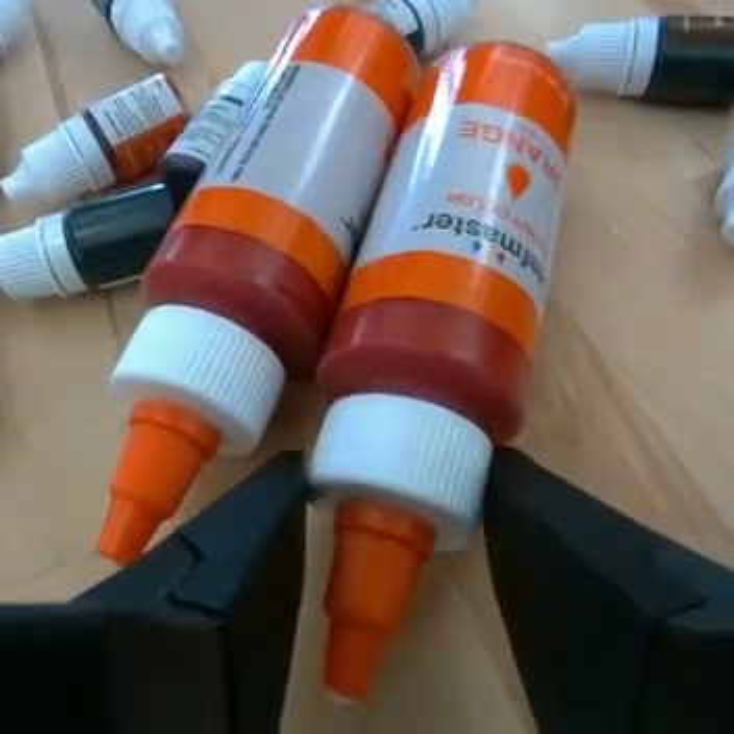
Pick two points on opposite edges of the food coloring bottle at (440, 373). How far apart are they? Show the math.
Real span ≈ 3.2 cm
Edge pixels: (326, 349), (528, 392)
Span in the image = sqrt((528 - 326)^2 + (392 - 349)^2) = 207 px
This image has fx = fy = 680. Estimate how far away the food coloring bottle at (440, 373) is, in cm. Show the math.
Distance from the camera = focal length * real span / span in the image = 680 * 3.2 / 207 = 10.5 cm
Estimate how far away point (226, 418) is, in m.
0.107
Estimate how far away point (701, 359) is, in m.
0.130
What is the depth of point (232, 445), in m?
0.112
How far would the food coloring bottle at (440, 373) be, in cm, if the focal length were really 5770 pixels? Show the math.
Distance from the camera = focal length * real span / span in the image = 5770 * 3.2 / 207 = 89.2 cm
